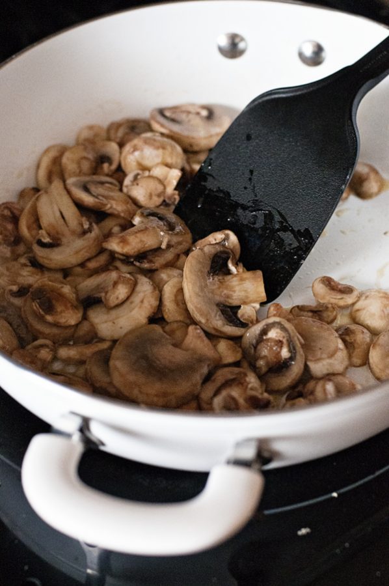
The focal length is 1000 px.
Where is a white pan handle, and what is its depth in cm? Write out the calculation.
Location: (129, 516)
Edges: (23, 488), (246, 521)
Span in pixels = sqrt((246 - 23)**2 + (521 - 488)**2) = 225 px
Real span ~ 7.4 cm
Distance = focal length * real span / span in pixels = 1000 * 7.4 / 225 = 32.9 cm
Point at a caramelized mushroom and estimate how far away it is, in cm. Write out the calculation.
Location: (190, 125)
Edges: (149, 120), (226, 129)
Span in pixels = sqrt((226 - 149)**2 + (129 - 120)**2) = 78 px
Real span ~ 4.1 cm
Distance = focal length * real span / span in pixels = 1000 * 4.1 / 78 = 52.6 cm
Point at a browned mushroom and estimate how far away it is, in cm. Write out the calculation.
Location: (160, 366)
Edges: (109, 365), (211, 368)
Span in pixels = sqrt((211 - 109)**2 + (368 - 365)**2) = 102 px
Real span ~ 4.0 cm
Distance = focal length * real span / span in pixels = 1000 * 4.0 / 102 = 39.2 cm
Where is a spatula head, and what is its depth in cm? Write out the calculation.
Location: (276, 178)
Edges: (241, 260), (332, 82)
Span in pixels = sqrt((332 - 241)**2 + (260 - 82)**2) = 200 px
Real span ~ 9.5 cm
Distance = focal length * real span / span in pixels = 1000 * 9.5 / 200 = 47.5 cm
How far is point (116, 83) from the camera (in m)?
0.539
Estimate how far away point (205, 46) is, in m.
0.534
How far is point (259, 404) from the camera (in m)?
0.386
